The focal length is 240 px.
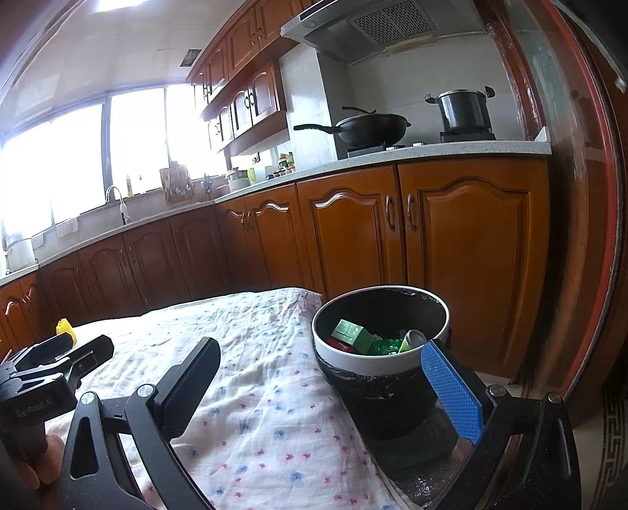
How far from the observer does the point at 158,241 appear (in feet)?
4.261

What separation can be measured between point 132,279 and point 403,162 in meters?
1.572

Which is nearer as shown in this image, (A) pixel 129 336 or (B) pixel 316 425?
(B) pixel 316 425

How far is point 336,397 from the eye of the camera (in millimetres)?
251

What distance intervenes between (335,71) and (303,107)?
0.956 ft

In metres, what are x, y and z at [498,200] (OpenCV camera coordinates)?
(0.450, -0.173, 0.467)

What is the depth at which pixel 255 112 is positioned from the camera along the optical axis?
1.327 meters

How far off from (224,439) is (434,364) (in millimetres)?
217

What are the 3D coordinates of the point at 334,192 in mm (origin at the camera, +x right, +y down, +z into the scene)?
(55, -270, 823)

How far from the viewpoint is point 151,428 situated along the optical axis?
0.045 m

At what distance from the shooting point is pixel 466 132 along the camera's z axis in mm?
613

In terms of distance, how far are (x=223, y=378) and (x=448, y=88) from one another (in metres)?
1.348

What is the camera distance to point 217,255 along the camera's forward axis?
1.603 meters

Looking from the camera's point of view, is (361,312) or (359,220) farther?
(359,220)

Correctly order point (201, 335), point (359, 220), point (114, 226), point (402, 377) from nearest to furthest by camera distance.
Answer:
point (402, 377), point (201, 335), point (359, 220), point (114, 226)

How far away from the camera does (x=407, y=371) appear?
24.3 centimetres

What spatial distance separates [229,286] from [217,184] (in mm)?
907

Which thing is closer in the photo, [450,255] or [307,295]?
[307,295]

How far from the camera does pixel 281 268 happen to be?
1.212m

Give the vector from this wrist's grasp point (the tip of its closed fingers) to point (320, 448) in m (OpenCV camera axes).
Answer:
(0.000, 0.122, 0.043)

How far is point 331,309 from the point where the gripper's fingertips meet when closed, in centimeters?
26.5

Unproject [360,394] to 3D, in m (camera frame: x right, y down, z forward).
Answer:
(0.048, 0.146, 0.255)

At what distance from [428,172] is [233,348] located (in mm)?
622

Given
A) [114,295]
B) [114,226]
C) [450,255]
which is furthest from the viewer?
[114,226]

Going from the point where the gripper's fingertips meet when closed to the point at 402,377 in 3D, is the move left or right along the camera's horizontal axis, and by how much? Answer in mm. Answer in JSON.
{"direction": "right", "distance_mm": 93}

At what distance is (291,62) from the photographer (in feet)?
3.402

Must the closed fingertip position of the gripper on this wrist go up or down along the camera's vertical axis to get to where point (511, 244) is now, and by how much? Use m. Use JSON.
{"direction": "up", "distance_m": 0.101}
